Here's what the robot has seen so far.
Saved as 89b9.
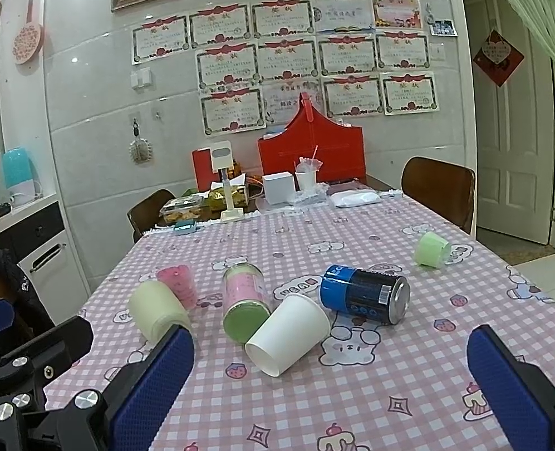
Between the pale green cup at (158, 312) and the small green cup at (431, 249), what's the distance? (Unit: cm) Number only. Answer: 43.3
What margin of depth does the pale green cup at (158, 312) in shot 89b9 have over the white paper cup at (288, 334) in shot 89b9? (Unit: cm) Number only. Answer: 5.9
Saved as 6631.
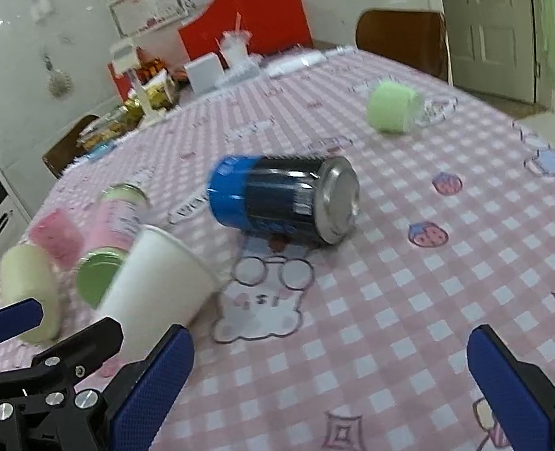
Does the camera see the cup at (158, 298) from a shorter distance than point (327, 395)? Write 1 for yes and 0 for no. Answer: 0
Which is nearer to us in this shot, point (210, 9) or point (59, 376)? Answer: point (59, 376)
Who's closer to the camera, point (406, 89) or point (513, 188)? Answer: point (513, 188)
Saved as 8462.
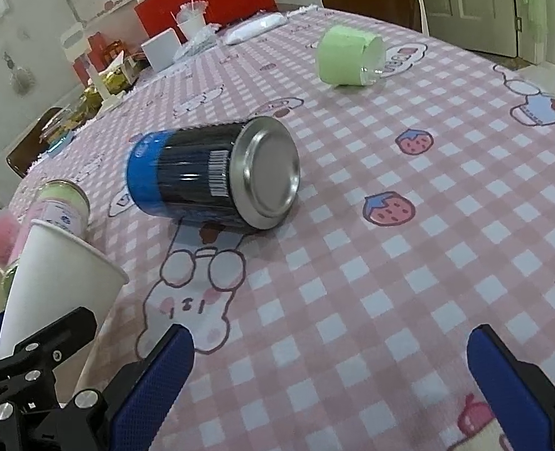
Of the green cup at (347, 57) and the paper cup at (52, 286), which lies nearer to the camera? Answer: paper cup
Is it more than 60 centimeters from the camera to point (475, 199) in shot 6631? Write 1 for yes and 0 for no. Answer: 0
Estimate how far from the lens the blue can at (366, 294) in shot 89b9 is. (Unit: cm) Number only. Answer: 42.3
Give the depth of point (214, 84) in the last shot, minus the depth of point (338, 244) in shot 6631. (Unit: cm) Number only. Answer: 22.2
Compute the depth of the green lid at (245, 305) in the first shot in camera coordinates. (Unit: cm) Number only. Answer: 42.6
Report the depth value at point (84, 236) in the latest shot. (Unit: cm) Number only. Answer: 28.6
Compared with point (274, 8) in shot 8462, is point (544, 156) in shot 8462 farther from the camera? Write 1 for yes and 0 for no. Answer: 0
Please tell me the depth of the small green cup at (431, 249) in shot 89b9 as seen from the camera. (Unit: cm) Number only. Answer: 52.7
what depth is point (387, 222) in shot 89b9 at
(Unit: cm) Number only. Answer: 80.5
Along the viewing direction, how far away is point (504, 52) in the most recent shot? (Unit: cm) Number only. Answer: 162.3
